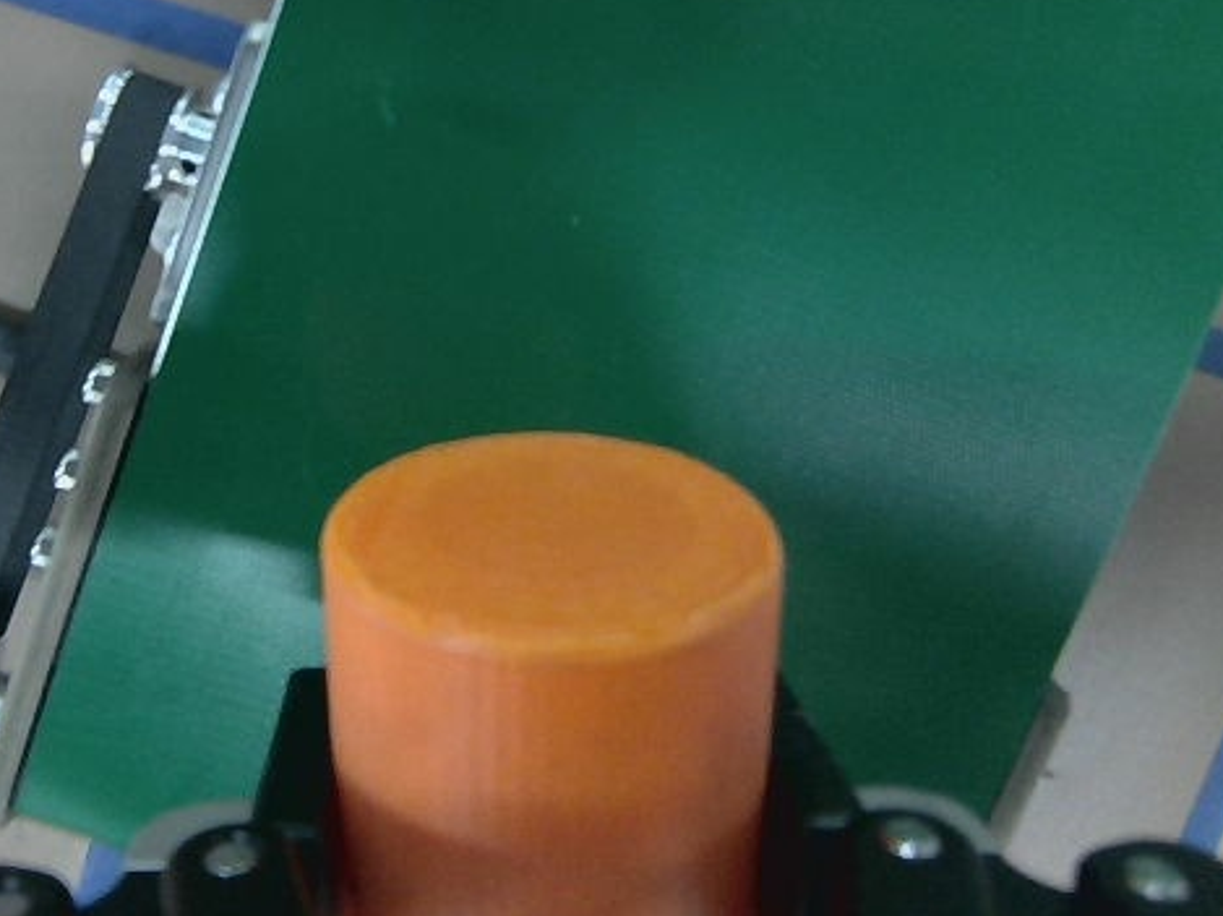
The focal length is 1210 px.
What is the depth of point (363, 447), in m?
0.19
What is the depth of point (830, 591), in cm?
19.0
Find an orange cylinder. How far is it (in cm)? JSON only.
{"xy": [551, 606], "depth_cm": 13.0}
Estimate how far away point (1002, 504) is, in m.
0.19
